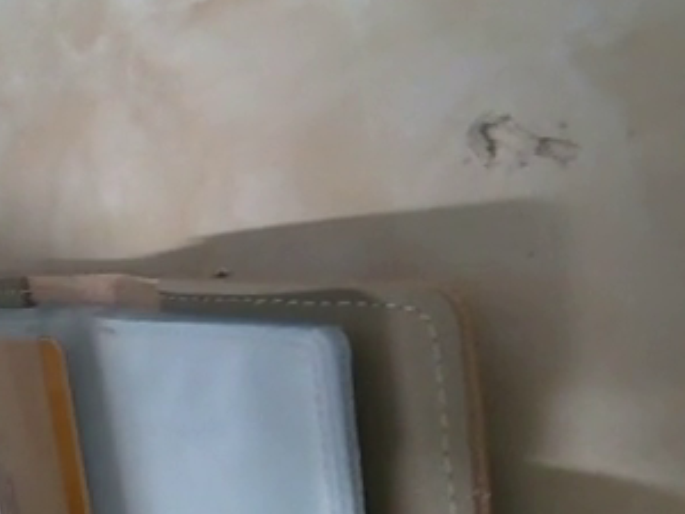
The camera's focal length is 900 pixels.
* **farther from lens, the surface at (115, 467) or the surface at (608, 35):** the surface at (115, 467)
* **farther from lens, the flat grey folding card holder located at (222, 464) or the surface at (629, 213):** the flat grey folding card holder located at (222, 464)
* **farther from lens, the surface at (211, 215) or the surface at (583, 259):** the surface at (211, 215)
